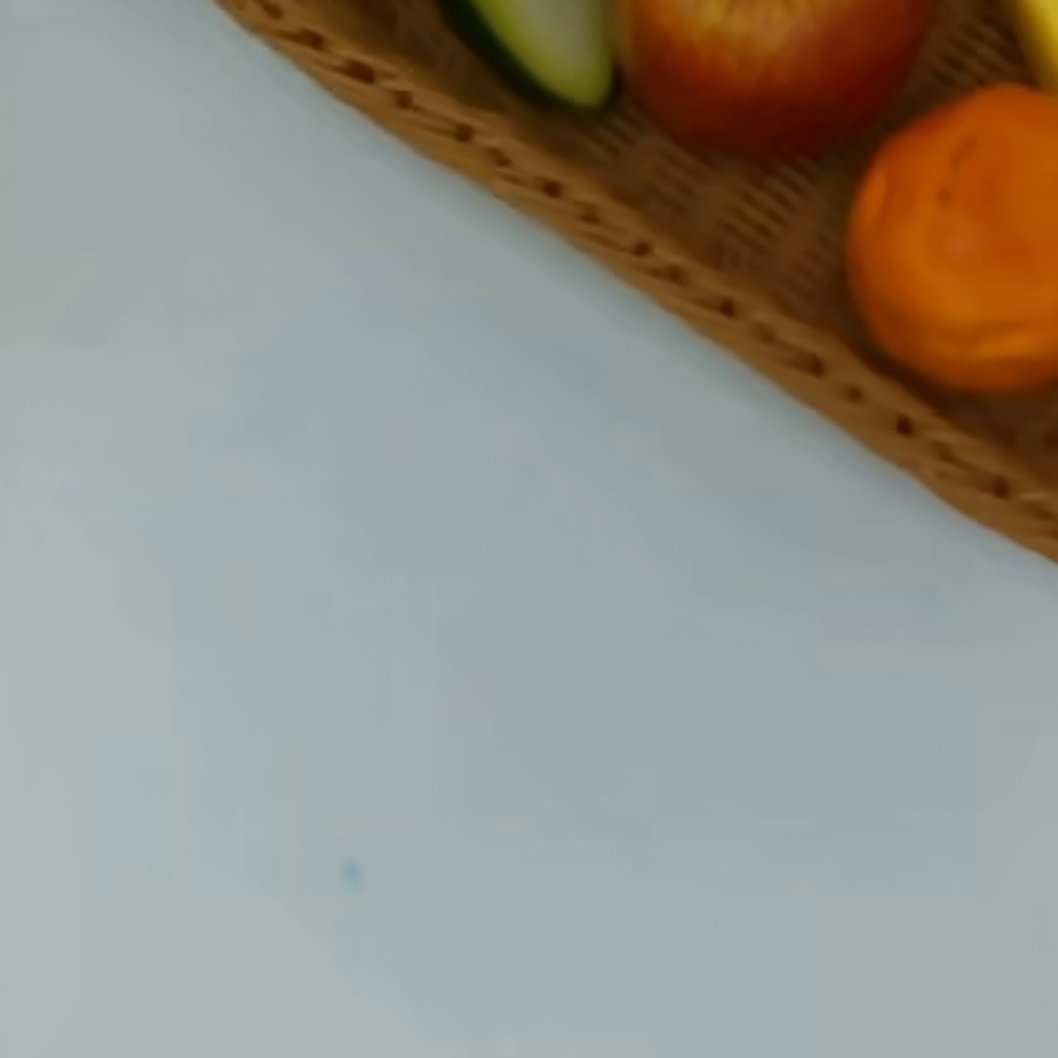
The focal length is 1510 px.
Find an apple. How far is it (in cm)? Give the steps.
Position in the image: (764, 41)
Edges: (618, 45), (920, 45)
Span in the image = 920 - 618 = 302 px
Real span ≈ 7.2 cm
Distance from the camera = focal length * real span / span in the image = 1510 * 7.2 / 302 = 36.0 cm
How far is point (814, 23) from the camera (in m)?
0.347
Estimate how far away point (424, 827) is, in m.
0.411
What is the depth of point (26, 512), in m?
0.417
